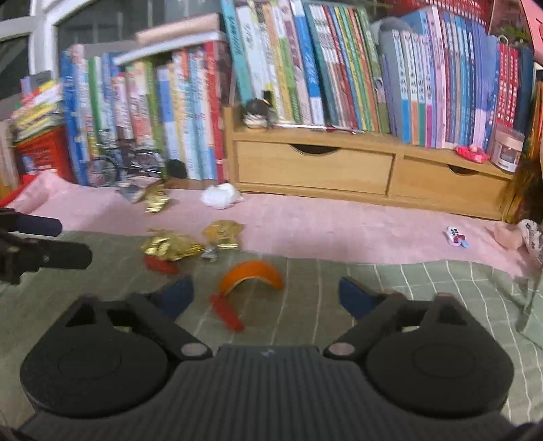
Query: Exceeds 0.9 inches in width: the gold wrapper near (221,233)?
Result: yep
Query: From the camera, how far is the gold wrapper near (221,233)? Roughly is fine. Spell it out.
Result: ten inches
